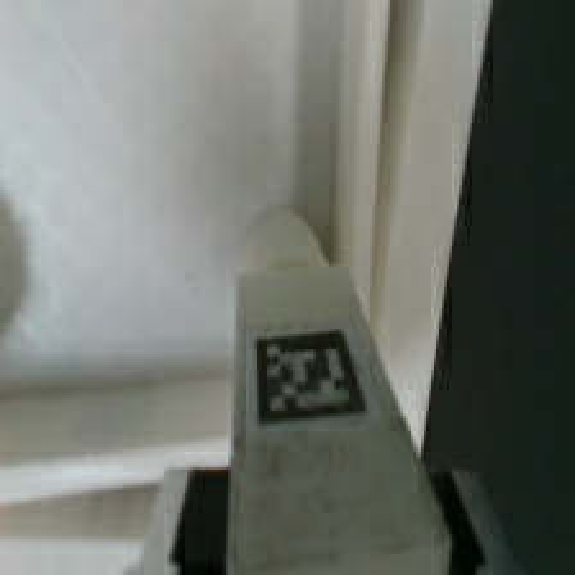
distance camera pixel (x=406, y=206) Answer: 12.1cm
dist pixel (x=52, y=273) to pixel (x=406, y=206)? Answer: 11.6cm
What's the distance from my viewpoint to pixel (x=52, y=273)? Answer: 13.6cm
